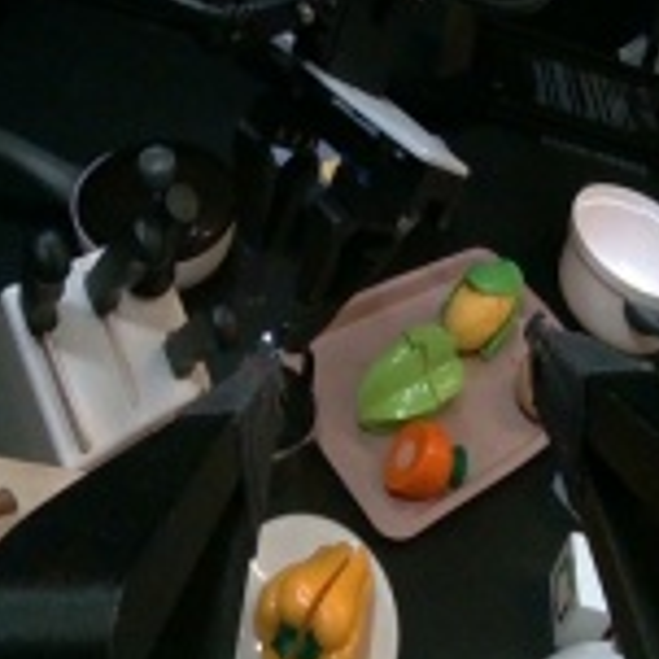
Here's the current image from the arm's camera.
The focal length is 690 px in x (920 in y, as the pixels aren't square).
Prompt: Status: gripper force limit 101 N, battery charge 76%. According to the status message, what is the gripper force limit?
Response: The gripper force limit is 101 N.

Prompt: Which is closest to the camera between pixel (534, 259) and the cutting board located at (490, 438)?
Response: cutting board located at (490, 438)

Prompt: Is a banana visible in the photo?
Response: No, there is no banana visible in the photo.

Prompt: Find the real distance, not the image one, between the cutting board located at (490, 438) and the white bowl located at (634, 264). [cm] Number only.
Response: 15.9

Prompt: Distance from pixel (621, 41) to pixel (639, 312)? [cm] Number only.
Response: 40.5

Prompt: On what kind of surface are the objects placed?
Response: A dark, flat surface

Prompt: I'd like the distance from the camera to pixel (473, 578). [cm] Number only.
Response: 38.3

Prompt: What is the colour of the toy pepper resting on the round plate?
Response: The toy pepper is yellow-orange.

